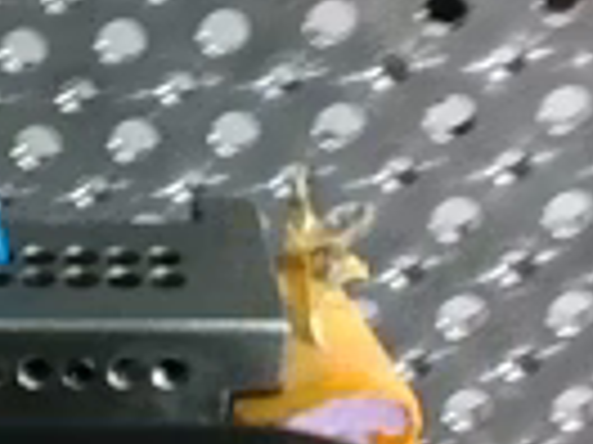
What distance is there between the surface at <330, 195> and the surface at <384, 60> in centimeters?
2.9
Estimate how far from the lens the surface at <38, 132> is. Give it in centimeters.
27.1
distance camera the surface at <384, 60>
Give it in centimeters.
26.6
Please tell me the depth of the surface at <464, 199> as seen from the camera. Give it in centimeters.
27.8
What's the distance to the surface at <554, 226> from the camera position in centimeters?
28.0
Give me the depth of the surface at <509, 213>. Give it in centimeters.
27.9
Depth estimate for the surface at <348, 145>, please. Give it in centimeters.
27.4
